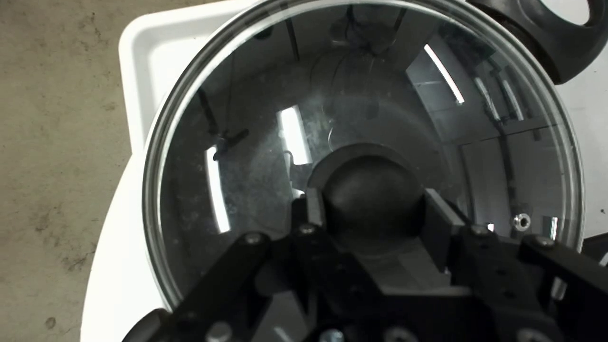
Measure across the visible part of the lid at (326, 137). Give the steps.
Physical size: about 23.9 cm
Edges: (146, 165), (558, 102)
Size in pixels = sqrt((558 - 146)^2 + (165 - 102)^2) = 417 px
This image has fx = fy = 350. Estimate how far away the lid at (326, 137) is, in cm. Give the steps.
Distance = focal length * physical size / size in pixels = 350 * 23.9 / 417 = 20.1 cm
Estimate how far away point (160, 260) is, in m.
0.20
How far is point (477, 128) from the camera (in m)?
0.21
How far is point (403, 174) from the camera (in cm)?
16.0
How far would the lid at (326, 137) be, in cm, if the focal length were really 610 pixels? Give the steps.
Distance = focal length * physical size / size in pixels = 610 * 23.9 / 417 = 35.0 cm
